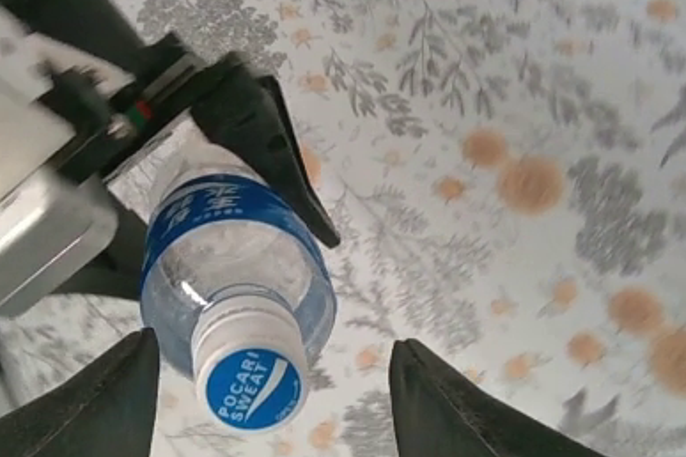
Input: By how much should the gripper move forward to bring its tips level with the bottle in cm? Number only.
Output: 4.0
Input: How far ahead of the fingertips is the white cap, measured along the gripper's pointing direction in cm? Number only.
Output: 1.5
Input: Would the tool's pointing direction hit within 1 cm of the white cap?
Output: no
Input: sideways move needed to align with the bottle in cm? Number only. Use signs: + is left.
Output: +1.1
